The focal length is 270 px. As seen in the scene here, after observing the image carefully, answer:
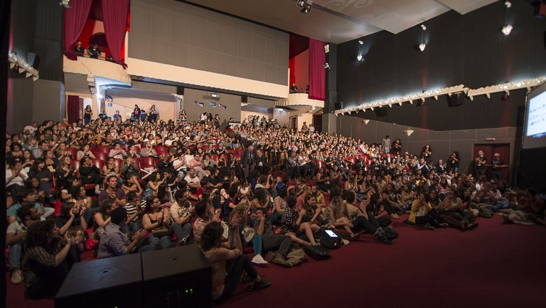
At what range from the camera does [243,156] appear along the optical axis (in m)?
8.03

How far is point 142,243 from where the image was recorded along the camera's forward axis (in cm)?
337

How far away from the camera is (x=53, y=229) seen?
237 centimetres

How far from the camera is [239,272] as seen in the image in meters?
2.63

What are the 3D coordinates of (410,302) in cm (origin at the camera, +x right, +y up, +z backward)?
(128, -137, -250)

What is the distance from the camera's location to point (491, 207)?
21.9ft

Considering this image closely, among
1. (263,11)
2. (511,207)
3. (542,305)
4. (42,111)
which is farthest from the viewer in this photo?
(263,11)

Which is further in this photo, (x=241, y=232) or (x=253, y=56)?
(x=253, y=56)

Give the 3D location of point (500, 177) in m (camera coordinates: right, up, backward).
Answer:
(8.48, -0.87, -10.03)

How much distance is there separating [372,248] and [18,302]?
407 centimetres

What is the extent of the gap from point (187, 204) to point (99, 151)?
5.20 metres

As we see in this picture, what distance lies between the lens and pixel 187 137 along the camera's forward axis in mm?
10258

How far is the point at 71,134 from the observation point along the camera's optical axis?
811 centimetres

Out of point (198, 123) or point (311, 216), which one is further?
point (198, 123)

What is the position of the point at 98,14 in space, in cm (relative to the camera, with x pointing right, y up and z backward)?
(-886, 708, -1370)

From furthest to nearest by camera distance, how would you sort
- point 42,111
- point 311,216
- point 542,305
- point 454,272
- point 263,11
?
1. point 263,11
2. point 42,111
3. point 311,216
4. point 454,272
5. point 542,305

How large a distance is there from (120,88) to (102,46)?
2295mm

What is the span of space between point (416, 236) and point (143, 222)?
172 inches

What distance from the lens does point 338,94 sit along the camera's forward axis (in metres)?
18.8

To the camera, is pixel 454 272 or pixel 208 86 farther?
pixel 208 86

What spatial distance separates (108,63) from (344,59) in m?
14.1

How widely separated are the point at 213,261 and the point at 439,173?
1129 centimetres

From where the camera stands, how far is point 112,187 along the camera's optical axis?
438cm
